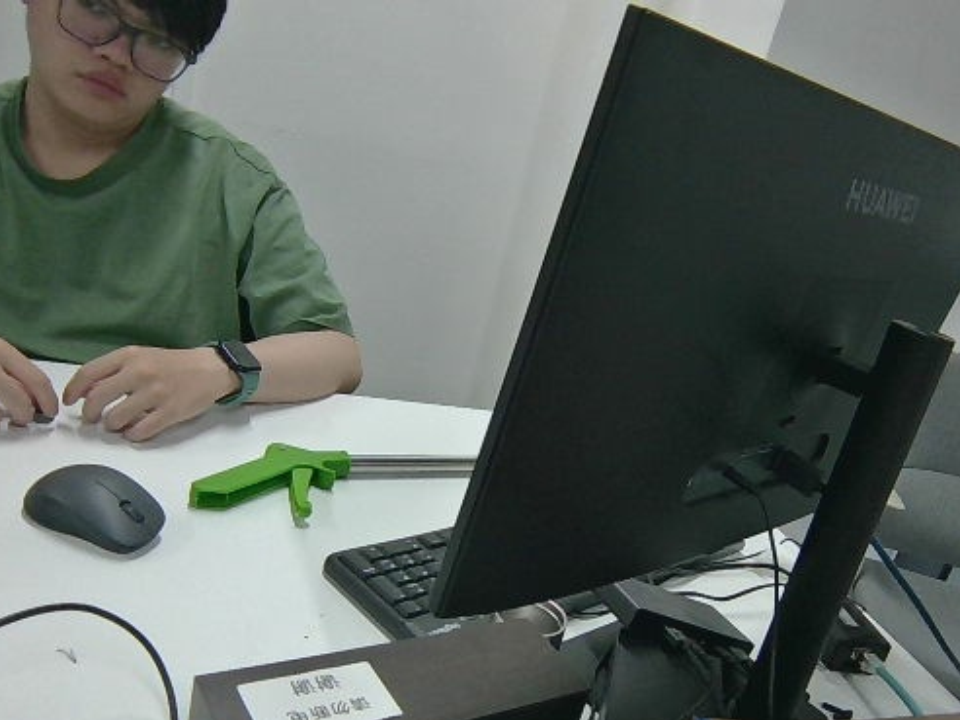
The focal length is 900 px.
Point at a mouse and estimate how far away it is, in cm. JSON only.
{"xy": [90, 502], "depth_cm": 68.7}
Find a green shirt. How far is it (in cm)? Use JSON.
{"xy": [176, 244], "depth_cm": 103.4}
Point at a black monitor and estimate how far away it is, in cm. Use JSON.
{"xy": [754, 219], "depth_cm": 48.0}
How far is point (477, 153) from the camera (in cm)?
223.2
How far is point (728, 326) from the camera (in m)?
0.516
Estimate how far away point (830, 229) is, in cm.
53.9
